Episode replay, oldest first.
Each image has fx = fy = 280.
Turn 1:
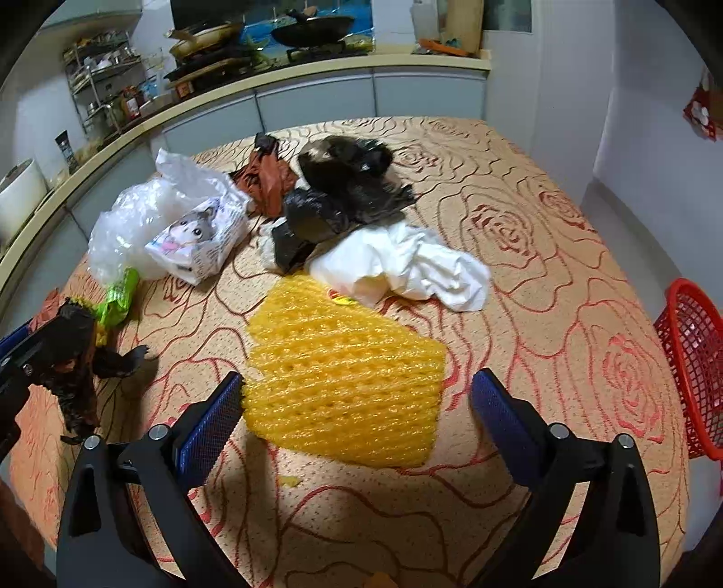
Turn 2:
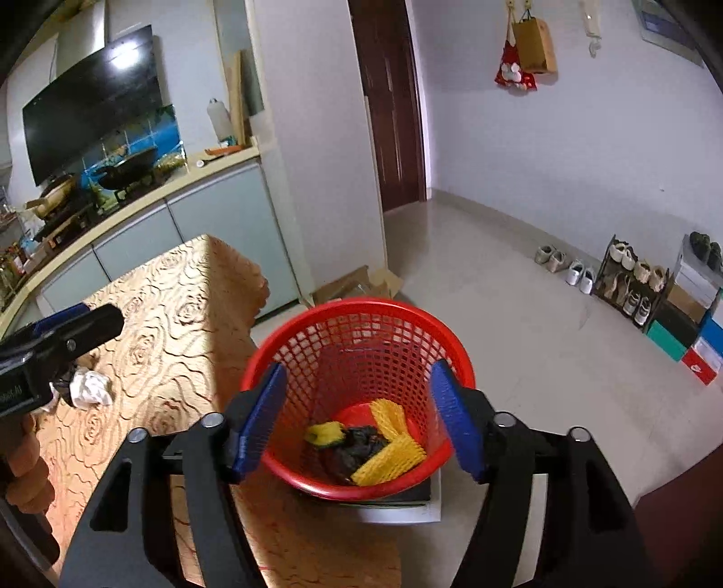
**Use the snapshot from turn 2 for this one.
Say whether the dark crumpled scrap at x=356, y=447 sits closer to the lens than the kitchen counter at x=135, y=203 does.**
Yes.

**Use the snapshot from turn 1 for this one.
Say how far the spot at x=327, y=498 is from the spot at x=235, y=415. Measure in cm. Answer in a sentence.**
The estimated distance from the spot at x=235, y=415 to the spot at x=327, y=498 is 5.3 centimeters.

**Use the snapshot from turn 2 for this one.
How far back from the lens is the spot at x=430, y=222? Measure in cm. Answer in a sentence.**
The distance from the camera to the spot at x=430, y=222 is 184.8 centimeters.

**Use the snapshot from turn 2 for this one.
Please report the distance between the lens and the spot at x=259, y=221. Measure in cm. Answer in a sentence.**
Relative to the camera, the spot at x=259, y=221 sits at a depth of 102.4 centimeters.

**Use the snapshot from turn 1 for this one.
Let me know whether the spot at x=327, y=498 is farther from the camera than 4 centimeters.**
Yes.

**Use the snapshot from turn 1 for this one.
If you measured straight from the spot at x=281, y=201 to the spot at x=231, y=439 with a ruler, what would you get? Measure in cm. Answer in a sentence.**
The segment joining the spot at x=281, y=201 and the spot at x=231, y=439 has a length of 18.0 centimeters.

